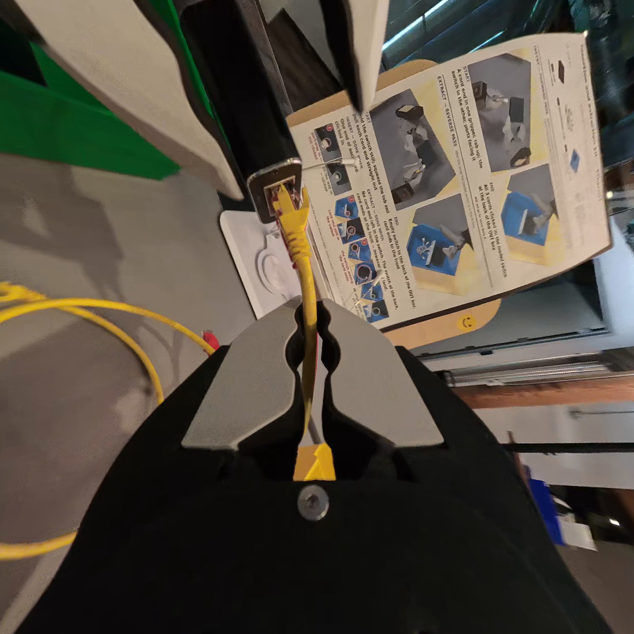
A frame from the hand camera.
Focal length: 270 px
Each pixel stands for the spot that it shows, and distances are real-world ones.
What is the direct line distance between the spot at pixel column 631, row 111 and the spot at pixel column 167, row 52?

4656 millimetres.

which is nearer, the spot at pixel column 631, row 111 or the spot at pixel column 167, row 52

The spot at pixel column 167, row 52.

What is the depth value of the spot at pixel column 276, row 351?

93 millimetres.

